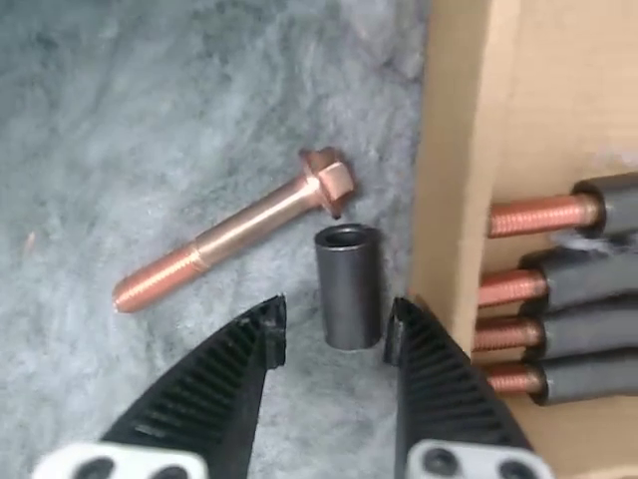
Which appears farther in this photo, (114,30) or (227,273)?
(227,273)

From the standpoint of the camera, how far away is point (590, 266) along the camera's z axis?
0.13 metres

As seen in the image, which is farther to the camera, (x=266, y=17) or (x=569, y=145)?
(x=569, y=145)

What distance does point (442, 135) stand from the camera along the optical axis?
106 millimetres

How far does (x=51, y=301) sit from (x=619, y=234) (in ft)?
0.54

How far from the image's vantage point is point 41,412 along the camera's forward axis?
137 millimetres

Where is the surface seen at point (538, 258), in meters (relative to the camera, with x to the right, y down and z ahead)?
(0.064, 0.006, 0.137)

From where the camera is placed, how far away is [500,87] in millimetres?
85

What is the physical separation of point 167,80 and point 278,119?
1.13 inches

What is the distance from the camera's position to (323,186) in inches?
4.55

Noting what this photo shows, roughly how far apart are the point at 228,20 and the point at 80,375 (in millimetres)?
109

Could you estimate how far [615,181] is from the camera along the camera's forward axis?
129 millimetres

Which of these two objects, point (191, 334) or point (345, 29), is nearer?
point (345, 29)

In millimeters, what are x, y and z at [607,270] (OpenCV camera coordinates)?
(82, 9, 132)

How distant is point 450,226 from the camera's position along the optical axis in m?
0.10

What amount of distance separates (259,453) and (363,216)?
9.0 centimetres

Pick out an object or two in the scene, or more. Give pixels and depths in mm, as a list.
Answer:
- box [449,150]: 101 mm
- bolt [234,235]: 121 mm
- sleeve [349,289]: 124 mm

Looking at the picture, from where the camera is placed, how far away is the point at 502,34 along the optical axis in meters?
0.08
